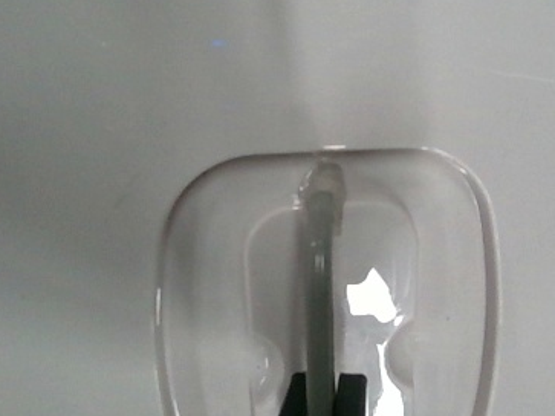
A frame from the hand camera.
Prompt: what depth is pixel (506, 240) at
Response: Around 15.9 cm.

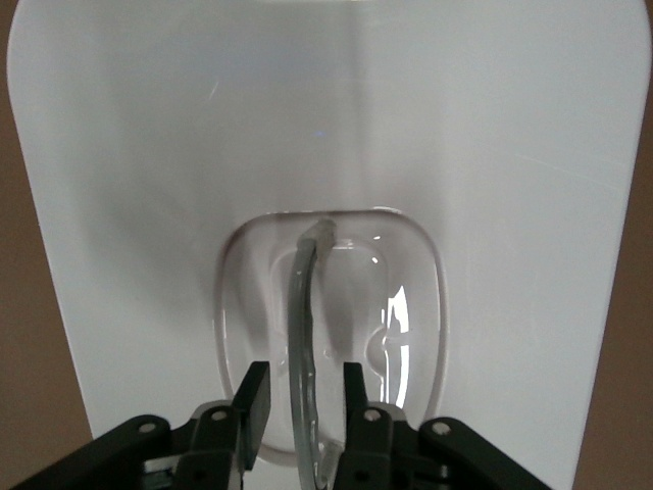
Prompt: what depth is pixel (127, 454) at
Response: Around 10.0 cm.

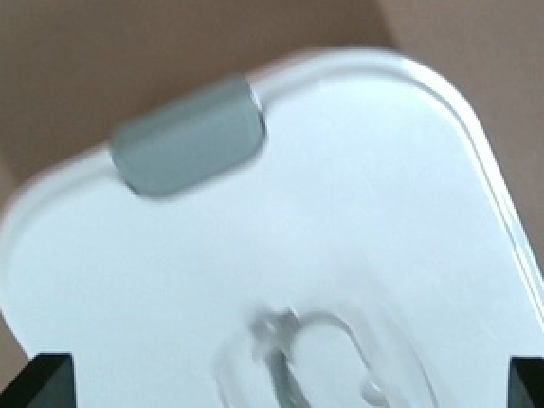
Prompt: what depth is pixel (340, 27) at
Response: Around 44.2 cm.

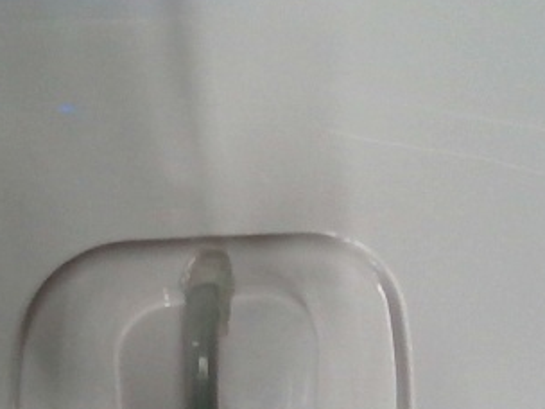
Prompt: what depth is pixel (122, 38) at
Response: Around 15.0 cm.

